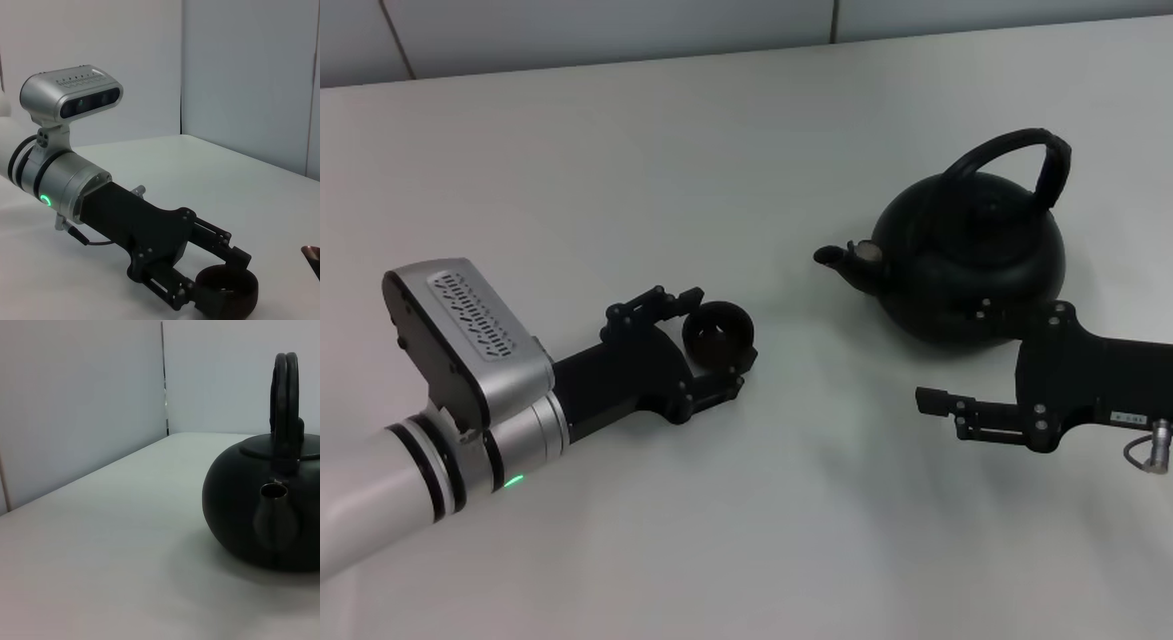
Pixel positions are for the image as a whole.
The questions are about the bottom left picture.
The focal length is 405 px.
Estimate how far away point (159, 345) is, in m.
0.737
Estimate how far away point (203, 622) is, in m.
0.261
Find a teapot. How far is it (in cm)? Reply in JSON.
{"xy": [285, 503], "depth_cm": 22.8}
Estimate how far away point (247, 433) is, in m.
0.736
